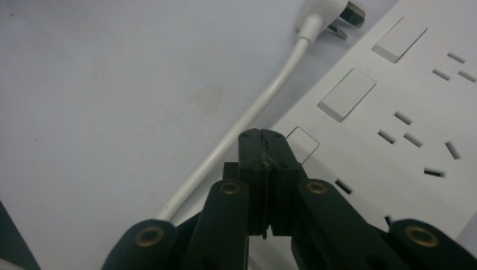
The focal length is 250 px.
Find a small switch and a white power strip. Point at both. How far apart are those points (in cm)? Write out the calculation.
Small switch: at (303, 144), depth: about 11.6 cm
White power strip: at (394, 128), depth: about 11.3 cm
Difference across the image: about 4.3 cm
Depth difference = 11.6 - 11.3 = 0.3 cm
Total distance = sqrt(difference across the image^2 + depth difference^2) = sqrt(4.3^2 + 0.3^2) = 4.3 cm
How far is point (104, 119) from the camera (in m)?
0.164
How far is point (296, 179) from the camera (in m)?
0.073
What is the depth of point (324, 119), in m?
0.119
